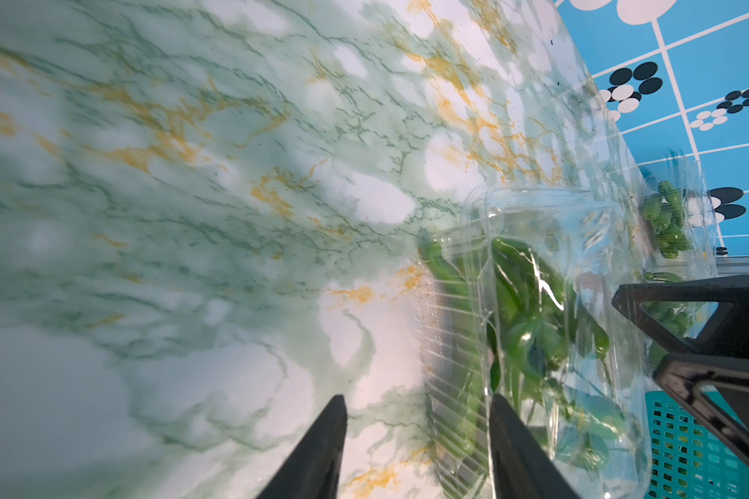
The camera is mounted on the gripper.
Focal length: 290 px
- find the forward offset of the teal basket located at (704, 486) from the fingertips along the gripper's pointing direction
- Approx. 0.110 m.
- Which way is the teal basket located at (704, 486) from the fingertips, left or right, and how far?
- Right 0.319 m.
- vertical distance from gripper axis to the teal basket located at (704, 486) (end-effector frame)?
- Down 0.278 m.
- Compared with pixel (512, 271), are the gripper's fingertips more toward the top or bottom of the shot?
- Bottom.
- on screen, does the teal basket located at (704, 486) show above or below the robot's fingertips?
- Below.
